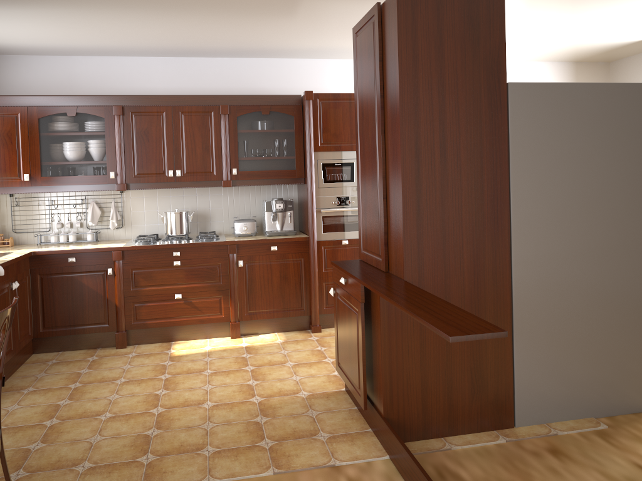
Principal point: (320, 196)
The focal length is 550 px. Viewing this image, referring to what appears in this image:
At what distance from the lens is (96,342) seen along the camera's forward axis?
14.5ft

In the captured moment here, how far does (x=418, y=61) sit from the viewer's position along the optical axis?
266 cm

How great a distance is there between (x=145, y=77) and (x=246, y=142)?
1.15m

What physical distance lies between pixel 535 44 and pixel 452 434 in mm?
3625

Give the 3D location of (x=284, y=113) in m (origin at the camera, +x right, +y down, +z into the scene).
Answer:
(-0.32, -0.72, 4.77)

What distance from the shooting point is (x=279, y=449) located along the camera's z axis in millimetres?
2672

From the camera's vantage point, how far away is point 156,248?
174 inches

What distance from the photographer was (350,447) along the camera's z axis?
2.67m

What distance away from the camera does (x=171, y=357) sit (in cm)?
412

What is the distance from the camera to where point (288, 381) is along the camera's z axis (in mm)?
3573

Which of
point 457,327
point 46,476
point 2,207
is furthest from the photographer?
point 2,207

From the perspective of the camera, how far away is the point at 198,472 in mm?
2482

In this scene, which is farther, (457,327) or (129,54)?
(129,54)

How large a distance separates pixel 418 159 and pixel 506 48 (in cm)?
297

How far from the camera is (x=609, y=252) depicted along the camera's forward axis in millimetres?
2905

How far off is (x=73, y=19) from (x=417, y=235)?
2.80 meters

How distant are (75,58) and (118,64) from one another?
356 mm

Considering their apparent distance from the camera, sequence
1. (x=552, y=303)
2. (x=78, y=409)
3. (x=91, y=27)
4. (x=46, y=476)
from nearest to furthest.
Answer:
1. (x=46, y=476)
2. (x=552, y=303)
3. (x=78, y=409)
4. (x=91, y=27)

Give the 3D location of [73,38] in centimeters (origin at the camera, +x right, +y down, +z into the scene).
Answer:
(-191, -122, 428)

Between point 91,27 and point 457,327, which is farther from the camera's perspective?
point 91,27

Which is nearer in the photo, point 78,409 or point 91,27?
point 78,409

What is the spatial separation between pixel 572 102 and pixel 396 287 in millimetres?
1341

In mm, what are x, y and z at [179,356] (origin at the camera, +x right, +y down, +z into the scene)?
(-1062, 1202, 4163)
